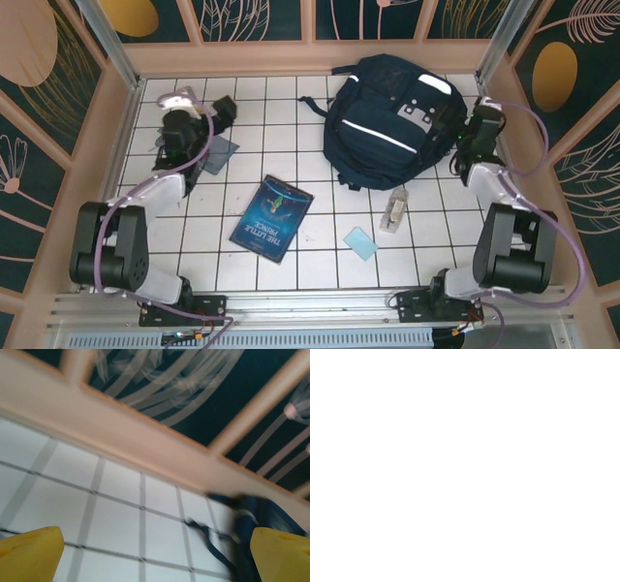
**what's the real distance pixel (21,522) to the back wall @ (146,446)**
27.8 cm

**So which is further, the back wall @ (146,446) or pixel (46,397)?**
The back wall @ (146,446)

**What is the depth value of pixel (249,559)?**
37.7 cm

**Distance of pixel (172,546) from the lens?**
35.5 cm

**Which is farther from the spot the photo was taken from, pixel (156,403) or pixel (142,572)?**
Pixel (156,403)

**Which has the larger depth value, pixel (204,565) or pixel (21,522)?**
Pixel (204,565)

